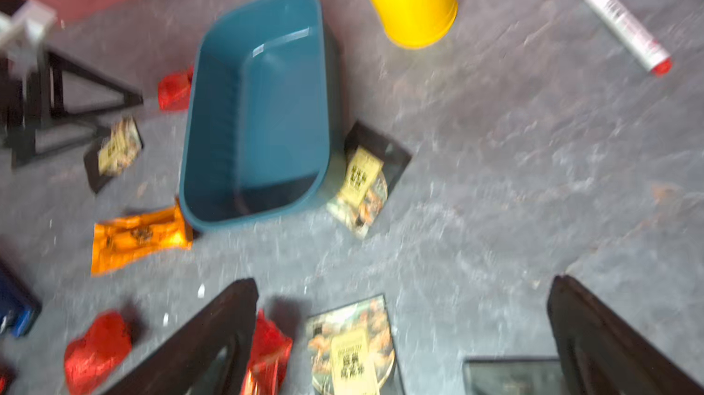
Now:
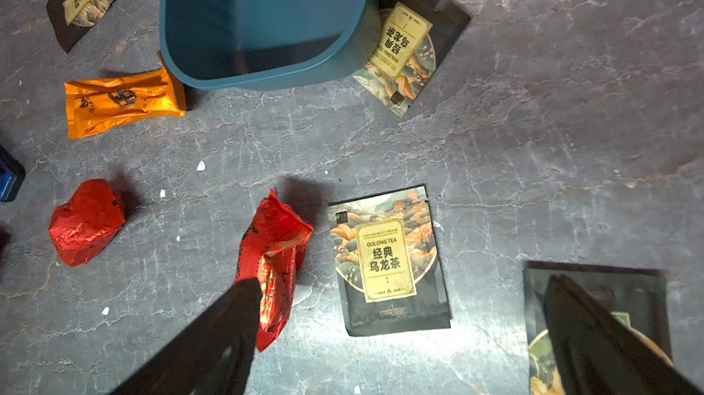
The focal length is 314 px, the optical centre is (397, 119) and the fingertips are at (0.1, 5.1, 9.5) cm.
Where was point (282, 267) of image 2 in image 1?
[265, 380]
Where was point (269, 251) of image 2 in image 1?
[255, 365]
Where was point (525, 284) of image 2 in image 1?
[465, 380]
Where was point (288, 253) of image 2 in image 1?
[272, 367]
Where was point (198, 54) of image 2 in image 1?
[206, 197]
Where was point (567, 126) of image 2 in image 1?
[485, 238]
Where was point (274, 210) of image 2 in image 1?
[261, 327]
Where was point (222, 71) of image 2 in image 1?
[225, 212]
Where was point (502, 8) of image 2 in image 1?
[433, 149]
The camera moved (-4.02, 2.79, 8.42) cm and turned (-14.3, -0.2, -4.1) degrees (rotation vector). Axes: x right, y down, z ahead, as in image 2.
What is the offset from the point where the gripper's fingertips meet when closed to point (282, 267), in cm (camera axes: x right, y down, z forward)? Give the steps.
Same point in image 1: (265, 380)
Lens distortion: small
Without the rotation = (265, 380) rotated by (14.3, 0.2, 4.1) degrees = (272, 260)
Shift in x = 272 - 282 = -10 px
Pixels from centre = 272 - 397 = -125 px
Depth = (focal length * move right - pixels from centre * move ahead) / shift = (314 * (-4.02) - (-125) * 8.42) / (-10) = (-1262.28 - (-1052.5)) / (-10) = -209.78 / (-10) = 21.0 cm
Right of the camera ≈ -7.7 cm
Down from the camera ≈ 9.3 cm
Offset = (right, down, depth) - fingertips = (-7.7, 9.3, 21.0) - (0.1, 5.1, 9.5) = (-7.8, 4.2, 11.5) cm
Would the fingertips close on that exact spot? no
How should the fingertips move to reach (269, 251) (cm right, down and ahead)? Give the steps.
Same point in image 1: (255, 365)
Lens distortion: small
Without the rotation = (255, 365) rotated by (14.3, 0.2, 4.1) degrees = (263, 248)
Shift in x = 263 - 269 = -6 px, too small to triangulate
Depth by eye ≈ 20.8 cm
Right of the camera ≈ -8.4 cm
Down from the camera ≈ 8.2 cm
Offset = (right, down, depth) - fingertips = (-8.4, 8.2, 20.8) - (0.1, 5.1, 9.5) = (-8.5, 3.1, 11.3) cm
Would the fingertips close on that exact spot? no
